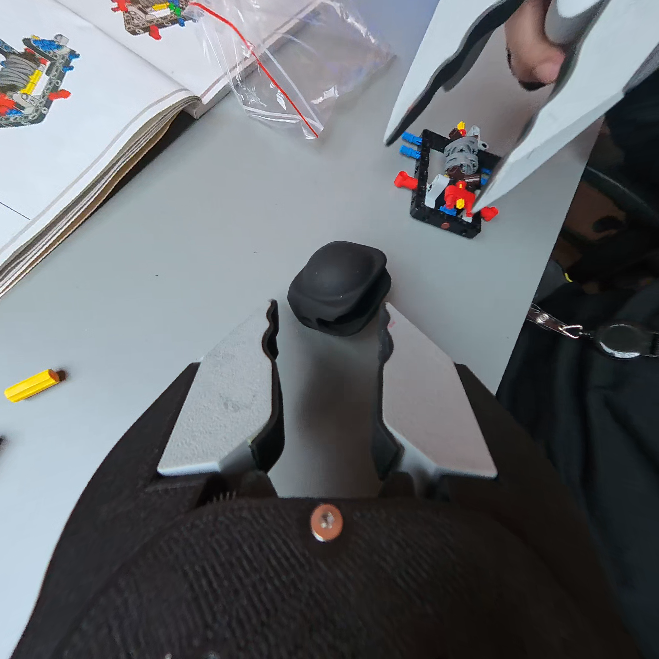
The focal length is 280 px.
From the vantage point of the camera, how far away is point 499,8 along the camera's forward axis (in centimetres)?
12.0

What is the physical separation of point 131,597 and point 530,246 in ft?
0.98

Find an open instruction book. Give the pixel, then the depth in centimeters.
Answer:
(89, 89), 16.1 centimeters

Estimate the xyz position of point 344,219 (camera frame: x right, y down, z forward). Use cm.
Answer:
(1.0, -7.8, 19.5)

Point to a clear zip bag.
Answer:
[285, 71]

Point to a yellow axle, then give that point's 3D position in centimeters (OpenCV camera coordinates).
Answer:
(34, 385), at (-13.0, 2.5, 12.2)

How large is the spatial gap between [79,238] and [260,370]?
143 mm

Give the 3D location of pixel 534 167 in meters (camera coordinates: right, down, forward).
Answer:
(0.099, -0.079, 0.134)

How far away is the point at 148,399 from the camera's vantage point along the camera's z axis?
0.14m

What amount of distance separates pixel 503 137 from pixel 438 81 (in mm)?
180

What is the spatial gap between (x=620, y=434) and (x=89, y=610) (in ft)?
0.96

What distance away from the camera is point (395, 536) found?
48 mm

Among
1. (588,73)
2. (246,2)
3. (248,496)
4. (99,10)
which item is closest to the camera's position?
(248,496)

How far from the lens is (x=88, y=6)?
0.596 feet

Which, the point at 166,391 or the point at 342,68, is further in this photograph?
the point at 342,68

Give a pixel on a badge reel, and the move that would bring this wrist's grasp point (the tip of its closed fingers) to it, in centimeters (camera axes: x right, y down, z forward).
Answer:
(616, 344), offset (22.4, 2.7, 6.3)

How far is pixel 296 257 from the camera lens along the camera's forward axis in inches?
7.03

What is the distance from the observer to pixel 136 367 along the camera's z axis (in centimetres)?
14.0

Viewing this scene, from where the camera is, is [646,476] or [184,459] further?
[646,476]

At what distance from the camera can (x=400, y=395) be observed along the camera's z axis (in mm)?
80

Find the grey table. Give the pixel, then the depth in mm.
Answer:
(249, 214), 178 mm

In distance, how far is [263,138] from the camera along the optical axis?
7.74 inches

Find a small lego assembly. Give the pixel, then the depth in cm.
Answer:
(426, 178), 21.3 cm
